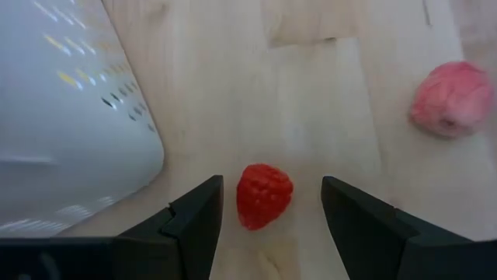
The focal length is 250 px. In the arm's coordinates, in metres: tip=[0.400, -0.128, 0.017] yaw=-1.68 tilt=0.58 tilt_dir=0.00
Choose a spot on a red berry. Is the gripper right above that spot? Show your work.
Red berry: pixel (265, 189)
Spot straight below the gripper: (273, 188)
Offset right in the picture ≈ -0.005 m
Offset up in the picture ≈ -0.001 m
Picture right, in the arm's axes = (cos(yaw), sin(yaw)) = (cos(-1.68), sin(-1.68)) = (-0.109, -0.994)
Picture up, in the arm's axes = (-sin(yaw), cos(yaw)) = (0.994, -0.109)
Move = offset right × picture right + offset up × picture up = -0.005 × (-0.109, -0.994) + (-0.001) × (0.994, -0.109) = (0.000, 0.005) m
Target = tip + move = (0.400, -0.128) + (0.000, 0.005) = (0.400, -0.123) m
Distance to move = √(0.000² + 0.005²) = 0.005 m
Lined up (within 0.02 m)? 0.005 < 0.02, so yes
